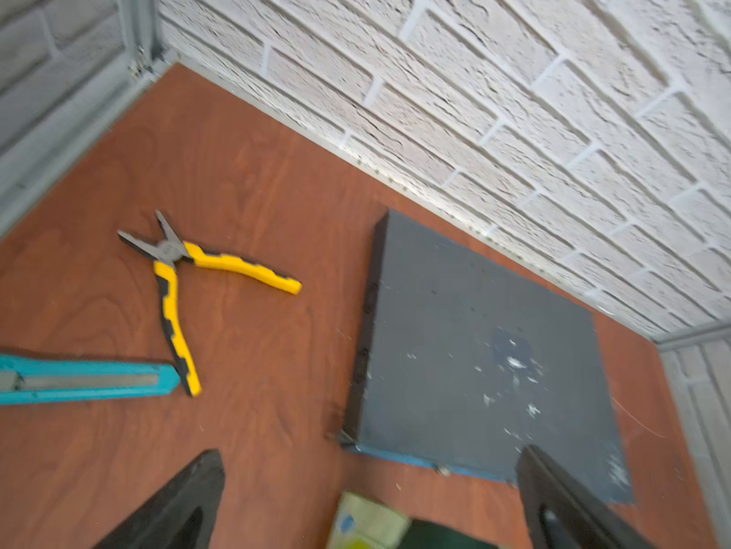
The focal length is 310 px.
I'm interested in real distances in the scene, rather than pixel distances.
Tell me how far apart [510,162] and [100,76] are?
562mm

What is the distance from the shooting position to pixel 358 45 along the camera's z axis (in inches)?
16.02

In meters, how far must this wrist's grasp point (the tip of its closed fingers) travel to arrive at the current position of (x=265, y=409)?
0.240

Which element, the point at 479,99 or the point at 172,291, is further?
the point at 479,99

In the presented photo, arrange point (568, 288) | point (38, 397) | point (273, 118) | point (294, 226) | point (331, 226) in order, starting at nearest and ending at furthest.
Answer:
point (38, 397)
point (294, 226)
point (331, 226)
point (273, 118)
point (568, 288)

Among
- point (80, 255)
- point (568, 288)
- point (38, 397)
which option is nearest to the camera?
point (38, 397)

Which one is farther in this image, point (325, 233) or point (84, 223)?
point (325, 233)

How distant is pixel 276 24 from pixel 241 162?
0.563 ft

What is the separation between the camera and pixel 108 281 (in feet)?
0.951

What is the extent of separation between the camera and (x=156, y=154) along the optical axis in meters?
0.362

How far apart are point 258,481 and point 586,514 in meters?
0.284

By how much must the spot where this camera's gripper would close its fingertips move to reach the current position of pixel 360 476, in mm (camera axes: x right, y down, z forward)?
(-8, 142, 218)

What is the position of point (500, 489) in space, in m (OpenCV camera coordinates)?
(0.170, 0.253, 0.374)

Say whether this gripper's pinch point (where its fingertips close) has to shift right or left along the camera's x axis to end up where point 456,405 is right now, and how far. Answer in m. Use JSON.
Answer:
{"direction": "right", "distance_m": 0.101}

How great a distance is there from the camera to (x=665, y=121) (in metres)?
0.398

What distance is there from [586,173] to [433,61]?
0.940 ft

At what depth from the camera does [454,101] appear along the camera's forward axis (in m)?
0.433

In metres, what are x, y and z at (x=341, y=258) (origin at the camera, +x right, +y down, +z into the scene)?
(-0.031, -0.019, 0.413)

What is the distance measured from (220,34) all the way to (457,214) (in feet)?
1.446

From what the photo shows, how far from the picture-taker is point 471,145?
0.475 metres

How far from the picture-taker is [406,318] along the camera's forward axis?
1.185 ft

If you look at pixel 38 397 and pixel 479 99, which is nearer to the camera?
pixel 38 397

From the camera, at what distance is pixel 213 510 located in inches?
3.31

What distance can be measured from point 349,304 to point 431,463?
7.41 inches

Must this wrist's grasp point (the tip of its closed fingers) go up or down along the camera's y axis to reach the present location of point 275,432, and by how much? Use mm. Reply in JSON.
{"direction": "down", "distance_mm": 90}

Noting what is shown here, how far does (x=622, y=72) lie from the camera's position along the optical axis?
369 mm

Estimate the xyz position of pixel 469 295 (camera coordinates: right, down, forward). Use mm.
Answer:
(145, 29, 424)
